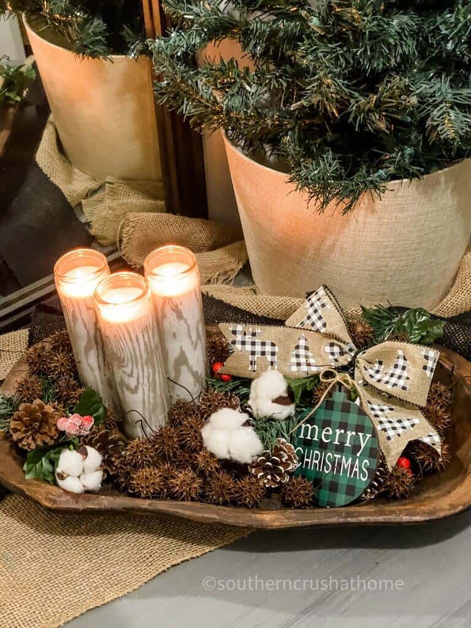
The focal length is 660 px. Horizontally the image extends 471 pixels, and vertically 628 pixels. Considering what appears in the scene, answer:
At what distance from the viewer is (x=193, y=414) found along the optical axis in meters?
0.66

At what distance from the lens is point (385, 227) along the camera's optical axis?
73 centimetres

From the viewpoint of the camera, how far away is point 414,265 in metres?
0.78

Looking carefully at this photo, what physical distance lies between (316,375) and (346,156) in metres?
0.24

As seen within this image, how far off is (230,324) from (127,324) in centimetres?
16

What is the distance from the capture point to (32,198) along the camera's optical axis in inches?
33.7

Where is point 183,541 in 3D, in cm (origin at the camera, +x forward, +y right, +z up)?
(64, -5, -22)

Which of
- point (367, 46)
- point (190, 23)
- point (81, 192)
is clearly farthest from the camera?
point (81, 192)

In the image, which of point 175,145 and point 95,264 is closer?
point 95,264

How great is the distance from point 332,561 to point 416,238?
36 centimetres

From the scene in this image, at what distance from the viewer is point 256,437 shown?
2.02ft

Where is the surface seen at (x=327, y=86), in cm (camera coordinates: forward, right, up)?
(61, 9, 21)

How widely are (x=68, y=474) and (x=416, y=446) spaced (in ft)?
1.08

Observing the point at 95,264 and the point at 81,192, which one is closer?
the point at 95,264

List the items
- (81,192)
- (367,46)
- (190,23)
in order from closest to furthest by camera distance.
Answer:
1. (367,46)
2. (190,23)
3. (81,192)

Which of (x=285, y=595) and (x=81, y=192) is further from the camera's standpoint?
(x=81, y=192)

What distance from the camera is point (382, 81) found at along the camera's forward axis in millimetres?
620

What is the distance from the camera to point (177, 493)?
0.60m

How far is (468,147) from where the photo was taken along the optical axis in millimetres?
680

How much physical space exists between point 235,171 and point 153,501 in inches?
15.9

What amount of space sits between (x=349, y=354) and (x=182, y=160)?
0.43 meters

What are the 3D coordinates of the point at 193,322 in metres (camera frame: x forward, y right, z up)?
(0.63, -0.04, -0.01)

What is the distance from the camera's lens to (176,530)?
0.65m
